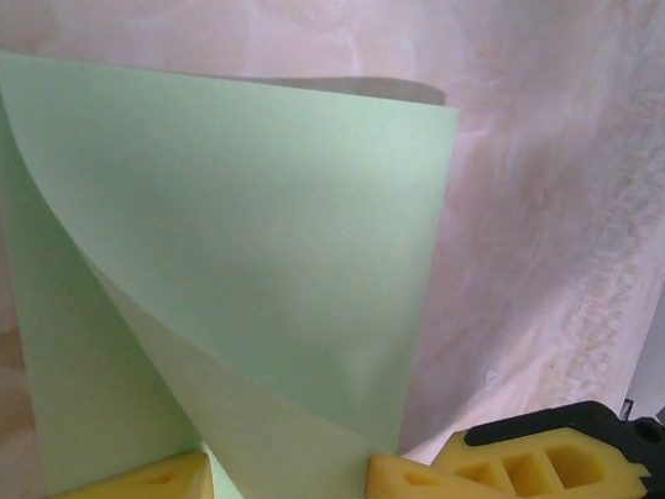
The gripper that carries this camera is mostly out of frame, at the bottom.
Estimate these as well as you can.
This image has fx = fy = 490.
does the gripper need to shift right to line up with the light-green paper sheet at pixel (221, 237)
Nope.
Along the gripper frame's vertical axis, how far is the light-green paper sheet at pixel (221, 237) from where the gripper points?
Up 4.6 centimetres.
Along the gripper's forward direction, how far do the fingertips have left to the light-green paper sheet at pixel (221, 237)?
0.6 centimetres.
